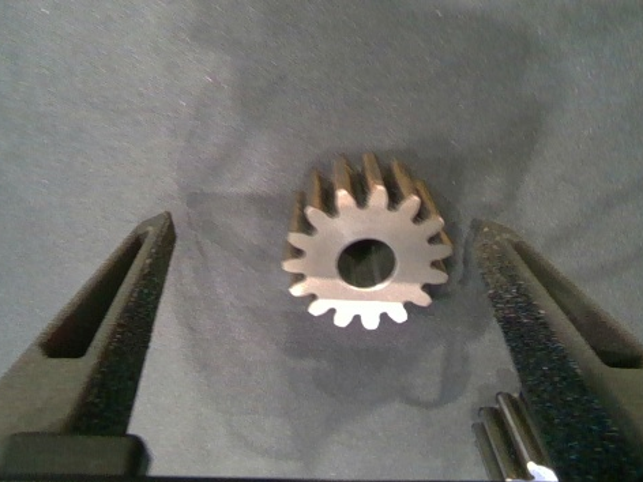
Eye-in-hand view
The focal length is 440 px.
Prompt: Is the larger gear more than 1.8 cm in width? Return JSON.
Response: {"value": true}

